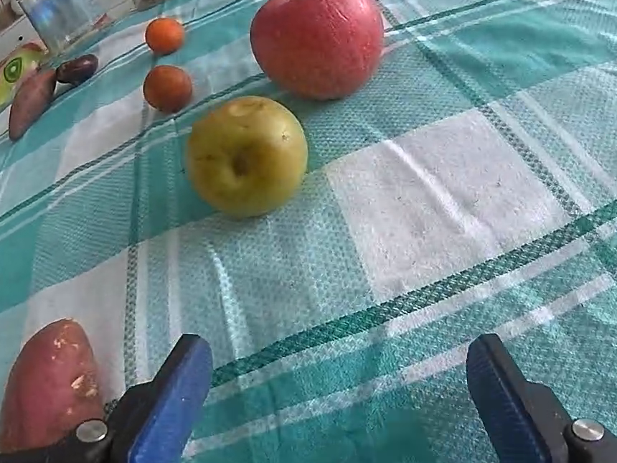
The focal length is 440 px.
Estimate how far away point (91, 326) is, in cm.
17.1
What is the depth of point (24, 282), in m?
0.207
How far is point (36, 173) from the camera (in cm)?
28.5
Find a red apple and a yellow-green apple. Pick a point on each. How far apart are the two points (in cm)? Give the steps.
Red apple: pixel (318, 38), depth: about 18.8 cm
Yellow-green apple: pixel (248, 156), depth: about 15.9 cm
Difference across the image: about 6.4 cm
Depth difference = 18.8 - 15.9 = 2.9 cm
Total distance = sqrt(difference across the image^2 + depth difference^2) = sqrt(6.4^2 + 2.9^2) = 7.0 cm
